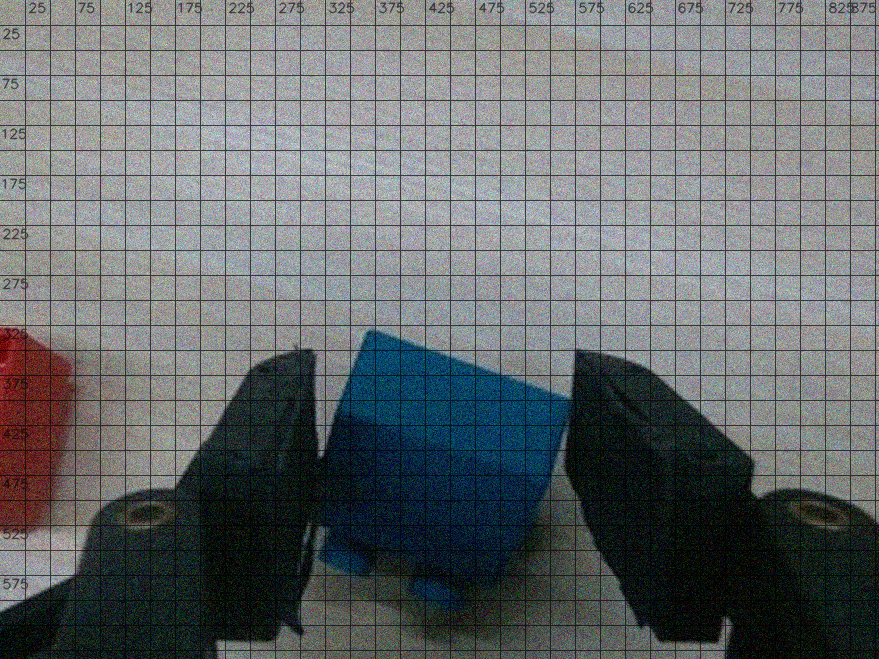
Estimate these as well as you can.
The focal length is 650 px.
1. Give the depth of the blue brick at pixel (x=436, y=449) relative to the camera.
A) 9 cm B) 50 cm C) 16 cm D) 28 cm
A
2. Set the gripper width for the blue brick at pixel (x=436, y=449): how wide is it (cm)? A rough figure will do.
3 cm
